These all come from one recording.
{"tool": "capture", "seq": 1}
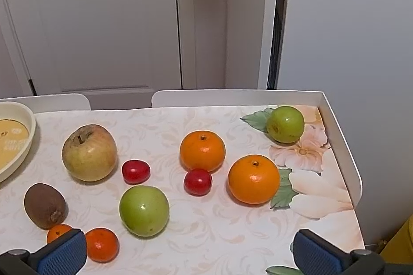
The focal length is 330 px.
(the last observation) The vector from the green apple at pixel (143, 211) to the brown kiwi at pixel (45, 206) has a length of 12.5 cm.
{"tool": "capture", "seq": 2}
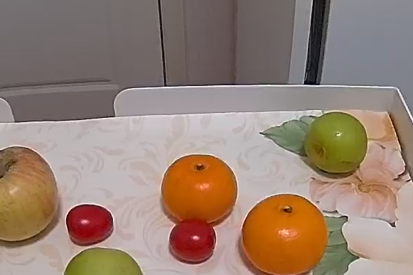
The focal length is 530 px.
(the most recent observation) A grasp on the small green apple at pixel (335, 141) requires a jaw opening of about 5.6 cm.
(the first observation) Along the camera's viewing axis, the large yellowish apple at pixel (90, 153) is 38.5 cm out.
